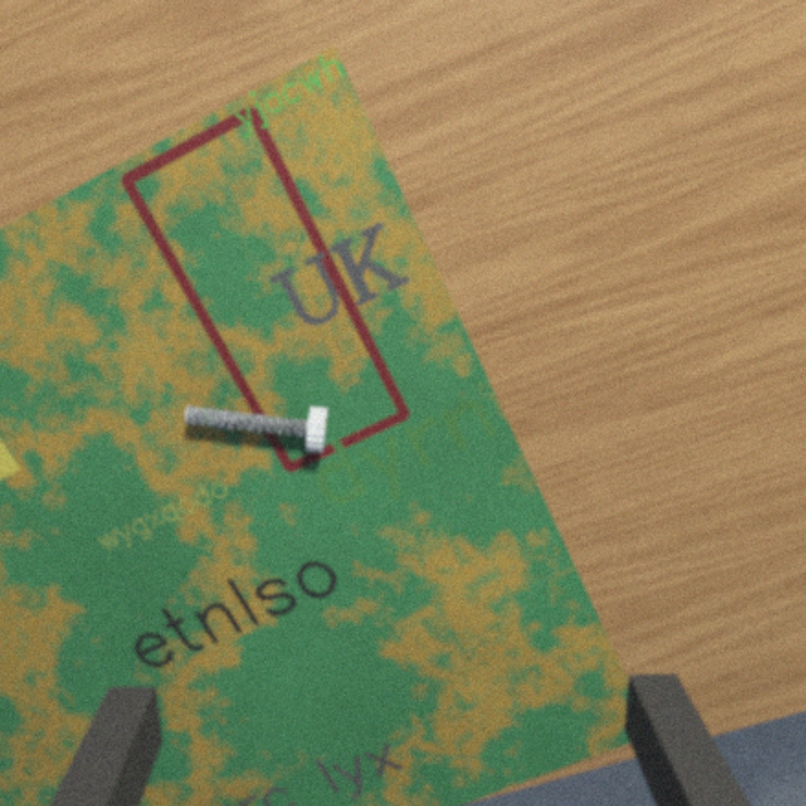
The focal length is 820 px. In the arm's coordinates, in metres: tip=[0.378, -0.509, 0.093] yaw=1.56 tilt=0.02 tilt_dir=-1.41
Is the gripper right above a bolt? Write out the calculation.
Bolt: pixel (265, 423)
Going straight down, the gripper lands at: (395, 394)
Offset right in the picture ≈ -0.042 m
Offset up in the picture ≈ -0.006 m
Picture right, in the arm's axes = (cos(yaw), sin(yaw)) = (cos(1.56), sin(1.56)) = (0.011, 1.000)
Picture up, in the arm's axes = (-sin(yaw), cos(yaw)) = (-1.000, 0.011)
Move = offset right * picture right + offset up * picture up = -0.042 * (0.011, 1.000) + (-0.006) * (-1.000, 0.011) = (0.006, -0.042) m
Target = tip + move = (0.378, -0.509) + (0.006, -0.042) = (0.384, -0.551) m
Distance to move = sqrt(0.006^2 + (-0.042)^2) = 0.042 m
Lined up (within 0.02 m)? 0.042 >= 0.02, so no
